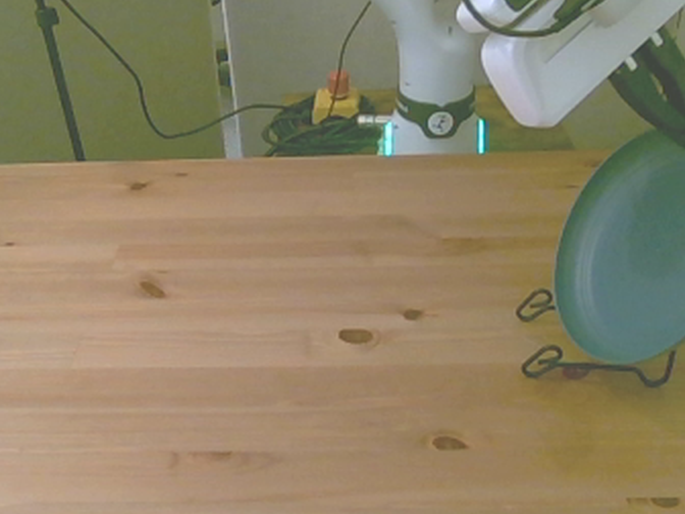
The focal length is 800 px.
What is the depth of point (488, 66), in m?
0.572
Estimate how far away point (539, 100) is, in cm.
55.8
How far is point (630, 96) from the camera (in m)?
0.600
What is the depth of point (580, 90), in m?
0.566
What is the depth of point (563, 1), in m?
0.544
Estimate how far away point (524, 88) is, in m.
0.552
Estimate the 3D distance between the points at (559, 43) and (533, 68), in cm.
2.8
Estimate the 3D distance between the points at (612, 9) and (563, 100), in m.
0.073
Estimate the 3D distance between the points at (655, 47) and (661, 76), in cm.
2.2
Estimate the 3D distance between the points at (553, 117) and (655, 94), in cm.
8.8
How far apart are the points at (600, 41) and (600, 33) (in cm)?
0.6
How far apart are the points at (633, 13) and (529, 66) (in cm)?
8.9
